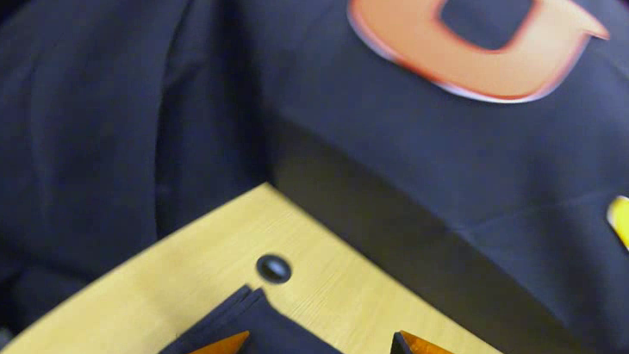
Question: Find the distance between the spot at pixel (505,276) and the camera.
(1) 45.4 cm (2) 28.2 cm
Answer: 2

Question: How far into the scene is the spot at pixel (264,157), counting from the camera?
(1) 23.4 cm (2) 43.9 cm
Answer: 2

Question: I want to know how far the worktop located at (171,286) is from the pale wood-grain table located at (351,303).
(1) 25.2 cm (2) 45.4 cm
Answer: 1

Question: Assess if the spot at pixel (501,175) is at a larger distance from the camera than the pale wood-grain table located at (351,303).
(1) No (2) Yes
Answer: 1

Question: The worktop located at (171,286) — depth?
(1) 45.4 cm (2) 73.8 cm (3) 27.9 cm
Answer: 3

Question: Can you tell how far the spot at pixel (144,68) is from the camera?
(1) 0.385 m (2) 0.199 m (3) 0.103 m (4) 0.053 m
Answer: 1

